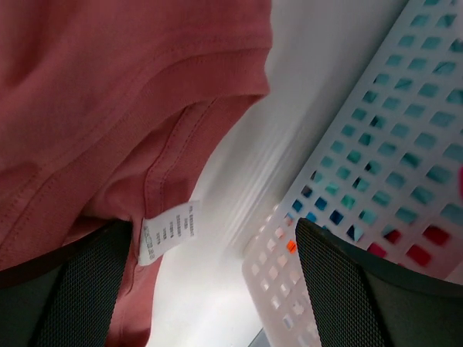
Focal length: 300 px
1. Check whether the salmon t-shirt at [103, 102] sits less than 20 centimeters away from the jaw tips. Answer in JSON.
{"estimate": true}
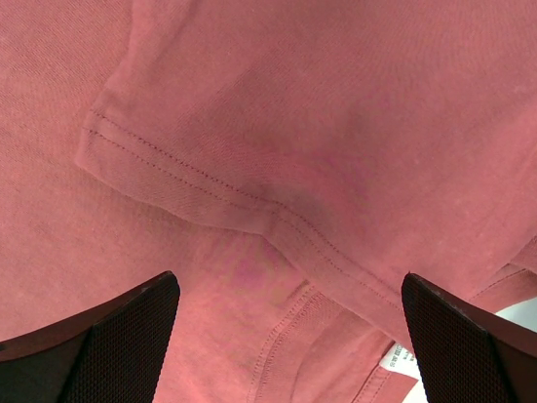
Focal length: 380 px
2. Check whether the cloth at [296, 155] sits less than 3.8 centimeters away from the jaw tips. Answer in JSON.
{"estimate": false}
